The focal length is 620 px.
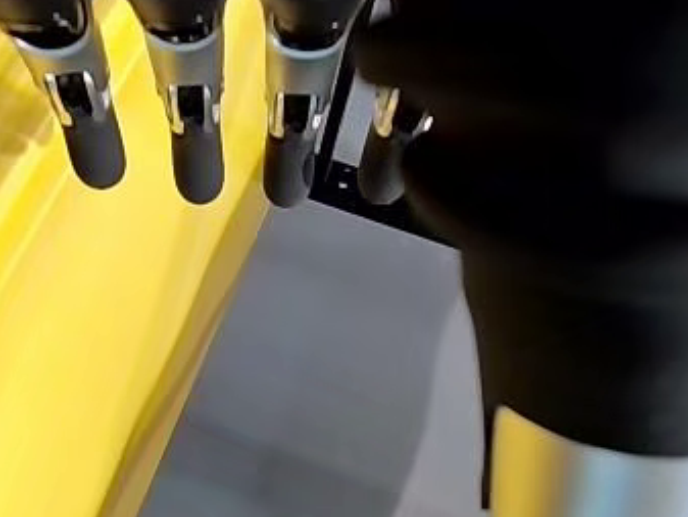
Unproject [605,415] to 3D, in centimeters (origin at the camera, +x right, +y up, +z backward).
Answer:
(2.7, -1.7, -6.7)

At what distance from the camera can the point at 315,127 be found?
14.9cm

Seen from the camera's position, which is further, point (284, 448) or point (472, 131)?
point (284, 448)

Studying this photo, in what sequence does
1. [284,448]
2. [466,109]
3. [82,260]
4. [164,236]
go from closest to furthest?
[466,109] → [82,260] → [164,236] → [284,448]

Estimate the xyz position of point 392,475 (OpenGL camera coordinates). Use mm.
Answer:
(73, -320, -890)

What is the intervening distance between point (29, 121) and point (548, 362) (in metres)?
0.174

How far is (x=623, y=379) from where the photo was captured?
64mm

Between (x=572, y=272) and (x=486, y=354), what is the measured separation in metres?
0.017

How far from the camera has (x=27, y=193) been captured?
0.595ft

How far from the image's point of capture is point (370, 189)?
14.4 centimetres

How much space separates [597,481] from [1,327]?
179 millimetres

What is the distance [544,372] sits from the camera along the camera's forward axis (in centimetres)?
6.8

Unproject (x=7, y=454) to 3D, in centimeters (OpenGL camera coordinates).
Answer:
(-13.1, -7.5, -21.8)

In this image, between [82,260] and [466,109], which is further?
[82,260]

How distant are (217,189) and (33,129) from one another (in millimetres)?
68

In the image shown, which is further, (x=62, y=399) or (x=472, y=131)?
(x=62, y=399)

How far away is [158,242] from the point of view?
0.311 metres

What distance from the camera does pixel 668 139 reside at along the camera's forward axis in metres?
0.054

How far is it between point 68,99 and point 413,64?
0.093 meters

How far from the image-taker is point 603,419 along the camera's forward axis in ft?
0.220

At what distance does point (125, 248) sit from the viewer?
0.883ft

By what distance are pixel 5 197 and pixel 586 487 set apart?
17.1 cm

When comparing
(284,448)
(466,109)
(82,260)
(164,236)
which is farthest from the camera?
(284,448)
